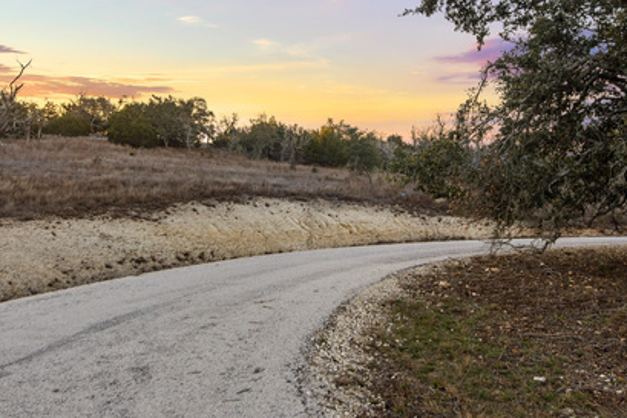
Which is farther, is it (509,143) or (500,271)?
(500,271)

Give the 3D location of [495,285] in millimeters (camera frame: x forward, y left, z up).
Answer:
(10416, -4029, -1679)

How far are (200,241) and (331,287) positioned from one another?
7.34m

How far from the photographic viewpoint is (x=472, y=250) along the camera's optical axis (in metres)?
16.4

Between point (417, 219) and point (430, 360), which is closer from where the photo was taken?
point (430, 360)

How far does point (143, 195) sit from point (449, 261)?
12171mm

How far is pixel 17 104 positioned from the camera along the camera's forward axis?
33.3 m

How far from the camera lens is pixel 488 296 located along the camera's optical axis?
31.4ft

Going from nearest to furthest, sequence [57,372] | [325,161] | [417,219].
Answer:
[57,372] < [417,219] < [325,161]

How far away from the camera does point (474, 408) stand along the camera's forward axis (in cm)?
499

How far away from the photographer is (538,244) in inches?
675

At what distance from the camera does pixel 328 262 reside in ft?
47.6

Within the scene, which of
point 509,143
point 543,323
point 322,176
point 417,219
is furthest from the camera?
point 322,176

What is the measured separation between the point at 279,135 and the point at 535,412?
65247mm

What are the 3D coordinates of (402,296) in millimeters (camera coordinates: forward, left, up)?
(9993, -1868, -1802)

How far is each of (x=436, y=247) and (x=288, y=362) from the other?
12.2 m

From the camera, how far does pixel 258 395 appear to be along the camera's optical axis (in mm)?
5477

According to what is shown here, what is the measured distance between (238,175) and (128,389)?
1052 inches

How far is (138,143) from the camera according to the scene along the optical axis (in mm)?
56024

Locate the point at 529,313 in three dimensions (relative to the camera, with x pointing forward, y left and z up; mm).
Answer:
(8176, -3761, -1803)

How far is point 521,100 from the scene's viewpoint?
28.2 ft

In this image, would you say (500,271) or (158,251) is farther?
(158,251)

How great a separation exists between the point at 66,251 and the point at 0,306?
3993 mm
